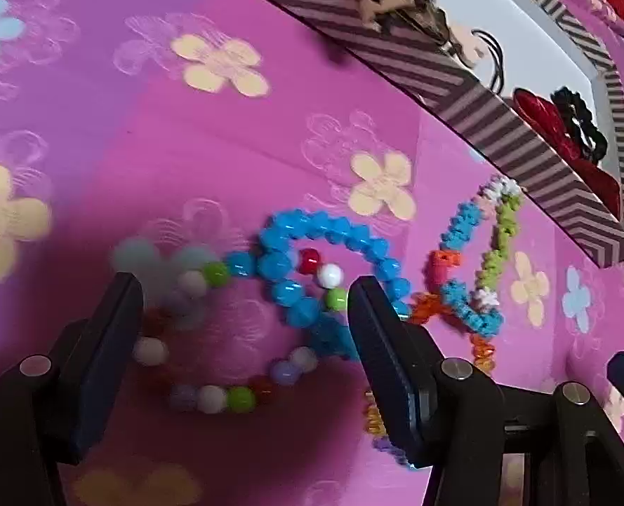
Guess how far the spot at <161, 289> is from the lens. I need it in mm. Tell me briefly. Seen from the camera, the spot at <161, 289> lies at a depth of 139 millimetres.
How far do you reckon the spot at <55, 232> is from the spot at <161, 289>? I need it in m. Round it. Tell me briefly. The Euclidean distance from the spot at <55, 232> to the spot at <161, 289> measures 0.04 metres.
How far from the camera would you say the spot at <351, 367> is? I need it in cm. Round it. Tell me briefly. Looking through the camera, the spot at <351, 367> is about 16 centimetres away.
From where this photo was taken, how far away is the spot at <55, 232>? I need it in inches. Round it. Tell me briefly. The depth of the spot at <55, 232> is 5 inches.
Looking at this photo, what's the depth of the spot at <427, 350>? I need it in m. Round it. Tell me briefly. Seen from the camera, the spot at <427, 350> lies at a depth of 0.09 metres.
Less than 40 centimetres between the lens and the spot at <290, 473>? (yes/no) Yes
